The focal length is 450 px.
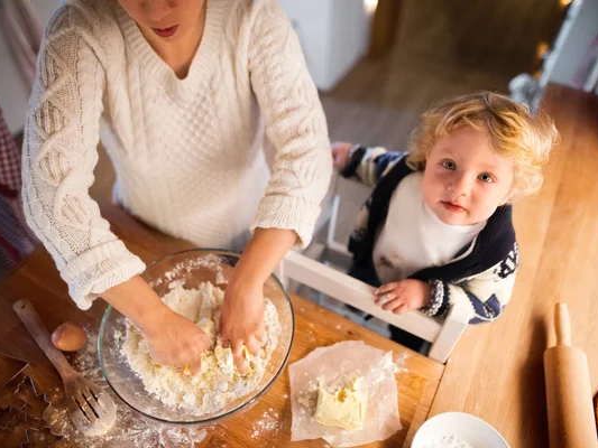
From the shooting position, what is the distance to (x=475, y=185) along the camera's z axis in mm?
785

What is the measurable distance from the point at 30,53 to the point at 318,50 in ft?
4.86

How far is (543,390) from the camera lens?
0.79 m

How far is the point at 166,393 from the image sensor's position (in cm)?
72

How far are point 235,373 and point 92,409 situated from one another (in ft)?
0.76

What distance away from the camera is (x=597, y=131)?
125 centimetres

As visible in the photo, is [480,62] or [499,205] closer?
[499,205]

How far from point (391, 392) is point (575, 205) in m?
0.68

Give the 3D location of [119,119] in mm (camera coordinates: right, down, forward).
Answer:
(-313, -183, 782)

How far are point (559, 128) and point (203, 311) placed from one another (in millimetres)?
1086

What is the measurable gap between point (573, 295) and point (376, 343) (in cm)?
44

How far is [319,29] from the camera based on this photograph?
2439mm

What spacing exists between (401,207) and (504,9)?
9.21 ft

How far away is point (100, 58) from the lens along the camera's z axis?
2.34 ft

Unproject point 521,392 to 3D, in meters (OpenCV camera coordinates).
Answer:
(0.39, 0.29, 0.79)

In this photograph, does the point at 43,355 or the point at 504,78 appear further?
the point at 504,78

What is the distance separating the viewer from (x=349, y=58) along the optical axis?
9.19ft

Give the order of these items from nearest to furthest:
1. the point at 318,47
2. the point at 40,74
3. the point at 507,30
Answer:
1. the point at 40,74
2. the point at 318,47
3. the point at 507,30

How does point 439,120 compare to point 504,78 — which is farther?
point 504,78

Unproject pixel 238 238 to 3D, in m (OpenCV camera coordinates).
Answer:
(-0.15, 0.03, 1.08)

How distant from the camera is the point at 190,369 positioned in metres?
0.72

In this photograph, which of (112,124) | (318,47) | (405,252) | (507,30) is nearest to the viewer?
(112,124)

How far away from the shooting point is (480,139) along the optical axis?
30.4 inches
